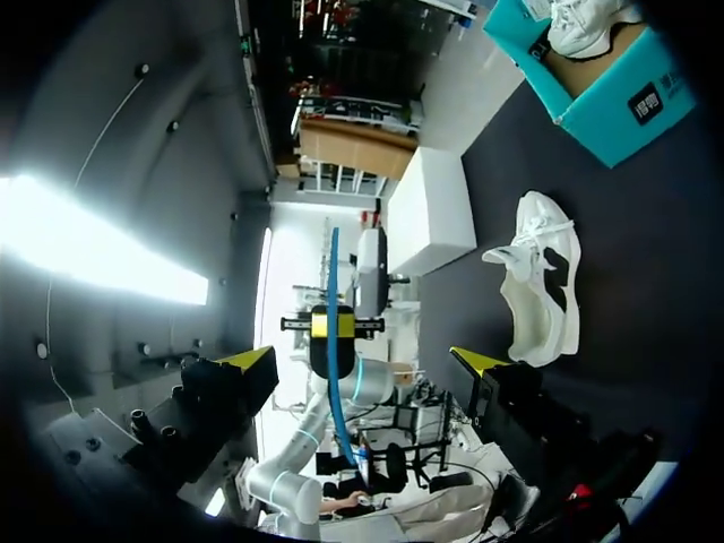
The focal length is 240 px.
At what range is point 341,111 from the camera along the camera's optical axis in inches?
113.07

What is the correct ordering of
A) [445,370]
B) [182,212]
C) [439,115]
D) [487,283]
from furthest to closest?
[182,212] → [439,115] → [445,370] → [487,283]

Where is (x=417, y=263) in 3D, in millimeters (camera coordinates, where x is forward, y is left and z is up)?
(728, -166, 12)

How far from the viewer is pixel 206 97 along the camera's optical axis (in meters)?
2.161

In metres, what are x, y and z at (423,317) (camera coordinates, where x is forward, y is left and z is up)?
(0.881, -0.227, -0.192)

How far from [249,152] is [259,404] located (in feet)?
15.544

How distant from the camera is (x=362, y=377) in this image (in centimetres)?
41.4

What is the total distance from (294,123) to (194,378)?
16.331 ft

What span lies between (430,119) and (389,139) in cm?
72.8

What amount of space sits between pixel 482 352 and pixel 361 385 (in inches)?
12.03

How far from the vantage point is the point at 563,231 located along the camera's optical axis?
26.9 centimetres

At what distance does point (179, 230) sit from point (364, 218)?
3.727 meters

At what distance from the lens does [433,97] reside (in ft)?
8.066

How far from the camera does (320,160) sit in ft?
12.006

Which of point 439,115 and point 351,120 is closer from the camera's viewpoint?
point 439,115

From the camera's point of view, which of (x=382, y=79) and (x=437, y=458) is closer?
(x=437, y=458)

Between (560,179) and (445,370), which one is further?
(445,370)

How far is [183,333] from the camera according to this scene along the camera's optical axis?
2815 millimetres

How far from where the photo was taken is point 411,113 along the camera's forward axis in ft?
9.230

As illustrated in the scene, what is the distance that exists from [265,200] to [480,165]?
5255 millimetres

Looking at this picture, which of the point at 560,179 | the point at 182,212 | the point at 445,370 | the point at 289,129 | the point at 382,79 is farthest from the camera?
the point at 289,129

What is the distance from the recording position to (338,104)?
111.20 inches

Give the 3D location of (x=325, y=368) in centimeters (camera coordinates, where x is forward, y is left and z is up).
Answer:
(31.8, 5.5, -14.5)
